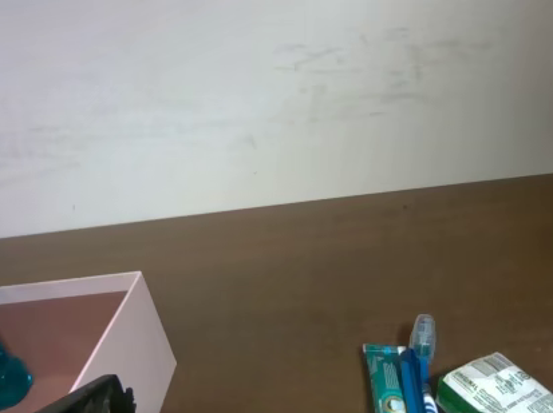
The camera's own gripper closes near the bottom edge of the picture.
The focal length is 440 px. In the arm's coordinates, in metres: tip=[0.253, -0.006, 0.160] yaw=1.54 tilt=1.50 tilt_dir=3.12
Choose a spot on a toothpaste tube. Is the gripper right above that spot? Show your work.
Toothpaste tube: pixel (383, 354)
Spot straight below the gripper: below the picture
Offset right in the picture ≈ 0.021 m
Offset up in the picture ≈ 0.181 m
Picture right, in the arm's axes = (cos(yaw), sin(yaw)) = (cos(1.54), sin(1.54)) = (0.031, 1.000)
Picture up, in the arm's axes = (-sin(yaw), cos(yaw)) = (-1.000, 0.031)
Move = offset right × picture right + offset up × picture up = 0.021 × (0.031, 1.000) + 0.181 × (-1.000, 0.031) = (-0.180, 0.027) m
Goal = tip + move = (0.253, -0.006) + (-0.180, 0.027) = (0.073, 0.021) m
Length of the move = √((-0.180)² + 0.027²) = 0.182 m
Lined up (within 0.02 m)? 0.182 ≥ 0.02, so no
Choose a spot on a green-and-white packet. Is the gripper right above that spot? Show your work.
Green-and-white packet: pixel (496, 401)
Spot straight below the gripper: below the picture
Offset right in the picture ≈ 0.084 m
Offset up in the picture ≈ 0.114 m
Picture right, in the arm's axes = (cos(yaw), sin(yaw)) = (cos(1.54), sin(1.54)) = (0.031, 1.000)
Picture up, in the arm's axes = (-sin(yaw), cos(yaw)) = (-1.000, 0.031)
Move = offset right × picture right + offset up × picture up = 0.084 × (0.031, 1.000) + 0.114 × (-1.000, 0.031) = (-0.111, 0.088) m
Goal = tip + move = (0.253, -0.006) + (-0.111, 0.088) = (0.142, 0.082) m
Length of the move = √((-0.111)² + 0.088²) = 0.142 m
Lined up (within 0.02 m)? 0.142 ≥ 0.02, so no
